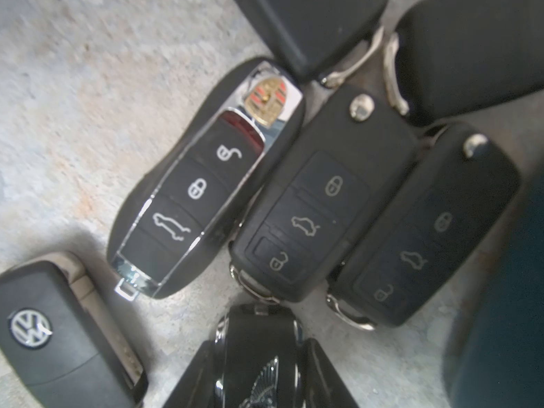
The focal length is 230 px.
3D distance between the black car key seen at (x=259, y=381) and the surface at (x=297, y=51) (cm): 9.7
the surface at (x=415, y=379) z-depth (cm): 10.7
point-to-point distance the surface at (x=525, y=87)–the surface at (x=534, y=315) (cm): 6.4
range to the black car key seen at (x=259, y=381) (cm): 7.5
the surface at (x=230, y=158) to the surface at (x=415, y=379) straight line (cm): 12.3
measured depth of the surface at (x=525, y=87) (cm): 7.2
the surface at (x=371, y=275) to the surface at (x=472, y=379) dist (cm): 5.9
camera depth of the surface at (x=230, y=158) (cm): 7.1
